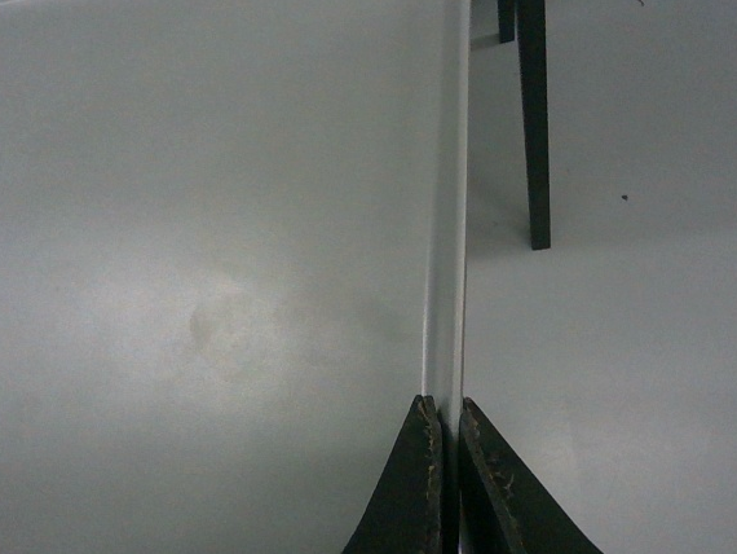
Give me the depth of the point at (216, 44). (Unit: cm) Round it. It's 16 centimeters away.
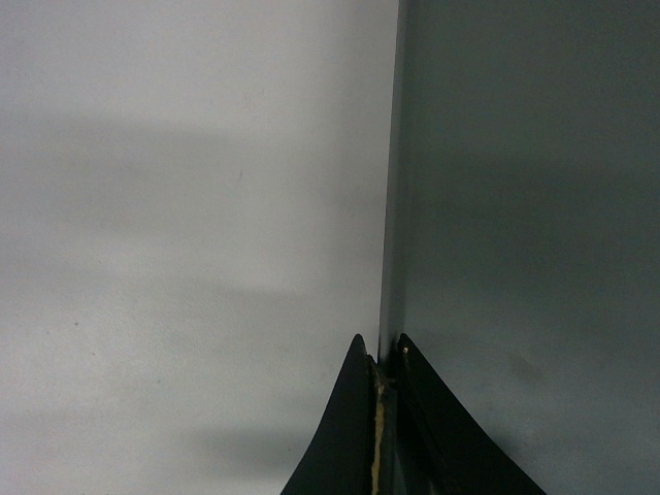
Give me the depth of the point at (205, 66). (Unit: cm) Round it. It's 13 centimeters away.
